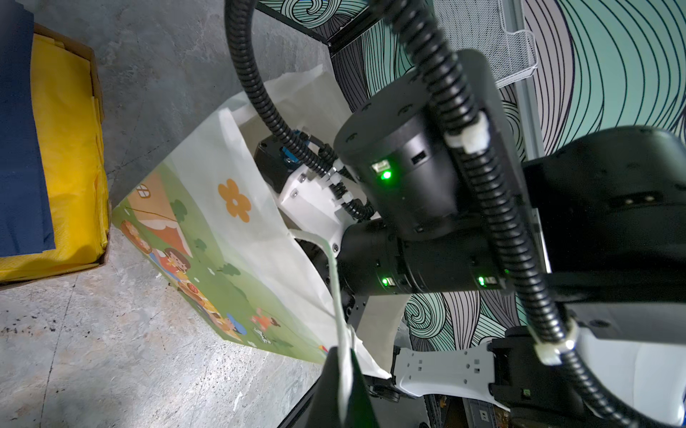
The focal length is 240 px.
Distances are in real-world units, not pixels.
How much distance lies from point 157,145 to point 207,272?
0.218 meters

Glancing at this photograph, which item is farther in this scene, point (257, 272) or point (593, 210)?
point (257, 272)

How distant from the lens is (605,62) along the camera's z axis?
17.85 inches

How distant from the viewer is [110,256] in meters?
0.271

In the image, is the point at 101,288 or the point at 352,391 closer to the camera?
the point at 352,391

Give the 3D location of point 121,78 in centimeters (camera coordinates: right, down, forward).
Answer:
(-27.4, -16.8, 30.3)

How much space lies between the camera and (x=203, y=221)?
16.6 centimetres

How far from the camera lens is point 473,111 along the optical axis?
67 mm

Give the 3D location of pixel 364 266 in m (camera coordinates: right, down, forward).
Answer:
(0.019, 0.031, 0.168)

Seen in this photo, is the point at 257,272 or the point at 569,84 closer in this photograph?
the point at 257,272

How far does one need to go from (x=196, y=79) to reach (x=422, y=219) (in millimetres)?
428

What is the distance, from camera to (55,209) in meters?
0.224

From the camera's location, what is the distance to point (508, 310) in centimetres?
64.2

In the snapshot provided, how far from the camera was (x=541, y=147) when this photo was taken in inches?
20.17

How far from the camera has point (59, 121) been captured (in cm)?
23.3

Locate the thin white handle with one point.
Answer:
[335, 296]

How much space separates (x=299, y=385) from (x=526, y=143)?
2.159 ft

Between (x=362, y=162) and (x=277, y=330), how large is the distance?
162mm
